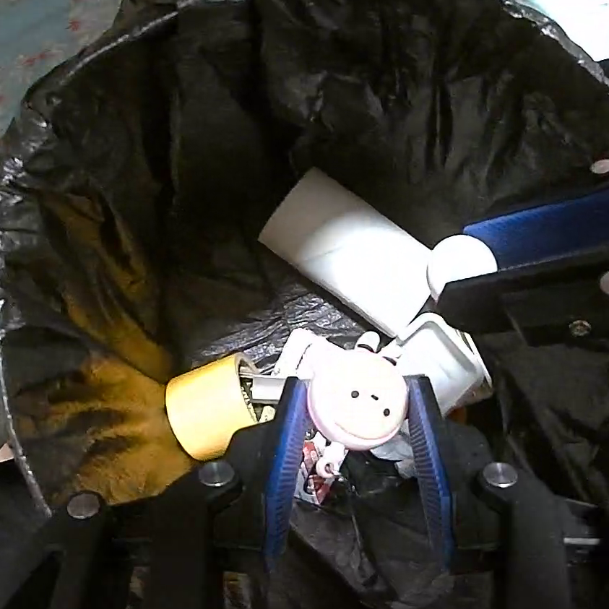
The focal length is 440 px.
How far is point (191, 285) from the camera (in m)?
0.23
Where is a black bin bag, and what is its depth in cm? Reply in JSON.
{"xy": [266, 53], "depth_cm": 11.1}
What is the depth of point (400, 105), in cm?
19.1
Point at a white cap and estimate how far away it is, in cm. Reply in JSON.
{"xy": [459, 255], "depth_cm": 11.8}
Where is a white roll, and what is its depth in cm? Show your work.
Position in the image: (323, 229)
Edge pixels: (283, 200), (423, 304)
Size in pixels = √((423 - 283)² + (304 - 200)²) = 174 px
Actual size ≈ 9.8 cm
Distance from the camera = focal length × actual size / size in pixels = 440 × 9.8 / 174 = 24.8 cm
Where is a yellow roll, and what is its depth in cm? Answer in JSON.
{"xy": [206, 408], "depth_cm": 18.8}
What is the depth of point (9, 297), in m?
0.07
